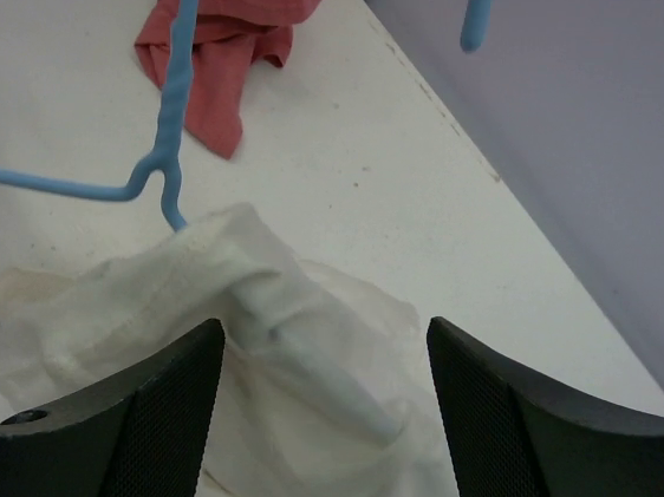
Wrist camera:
Query: At what distance from the camera does pixel (344,95) appear?
Result: Approximately 0.588 m
Query: For this image, is the camera closer to the table at (308,136) or not, when compared with pixel (396,41)? (yes/no)
Result: Yes
Query: Determine whether pixel (293,221) or pixel (566,263) is closer to the camera.
Result: Pixel (293,221)
Query: Distance of pixel (468,185) from the lens?
Result: Approximately 0.610 m
Query: Pixel (648,350) and the table at (308,136): distance?
Result: Approximately 0.535 m
